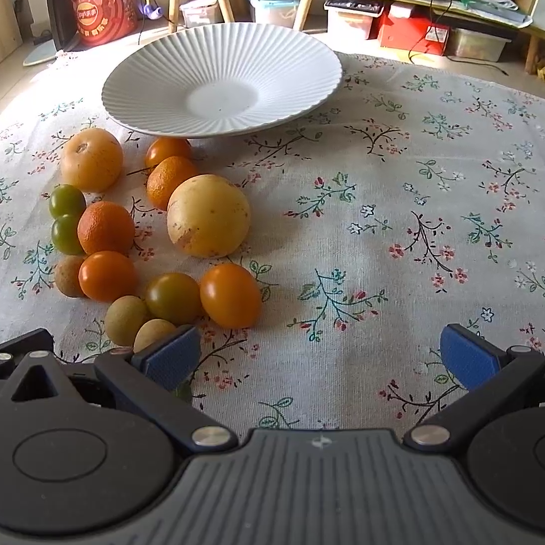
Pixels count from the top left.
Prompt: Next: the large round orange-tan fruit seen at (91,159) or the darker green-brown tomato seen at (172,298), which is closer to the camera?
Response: It looks like the darker green-brown tomato is nearer.

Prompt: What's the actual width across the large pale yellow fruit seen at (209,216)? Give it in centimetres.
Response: roughly 4.9 cm

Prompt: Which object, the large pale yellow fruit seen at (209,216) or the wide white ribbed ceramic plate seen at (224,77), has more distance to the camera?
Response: The wide white ribbed ceramic plate is further.

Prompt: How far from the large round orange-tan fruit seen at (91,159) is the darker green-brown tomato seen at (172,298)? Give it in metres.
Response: roughly 0.126 m

